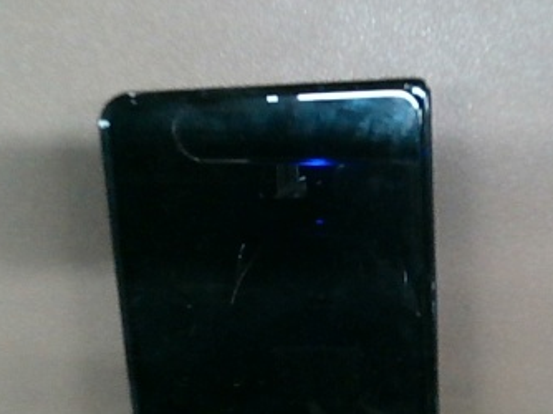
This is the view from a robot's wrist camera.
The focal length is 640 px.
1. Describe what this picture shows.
A glossy black rectangular object that looks like a phone, with a small blue glow near its top, lies against a plain greyish-beige surface.
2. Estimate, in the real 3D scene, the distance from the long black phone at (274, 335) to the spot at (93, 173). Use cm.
5.8 centimetres.
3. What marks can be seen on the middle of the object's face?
There are a few thin, pale scratch-like lines.
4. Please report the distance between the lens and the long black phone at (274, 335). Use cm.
13.8 centimetres.
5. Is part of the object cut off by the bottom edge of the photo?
Yes, its lower end is cut off.
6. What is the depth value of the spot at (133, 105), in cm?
13.6 centimetres.
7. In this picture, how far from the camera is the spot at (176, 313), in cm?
14.1 centimetres.
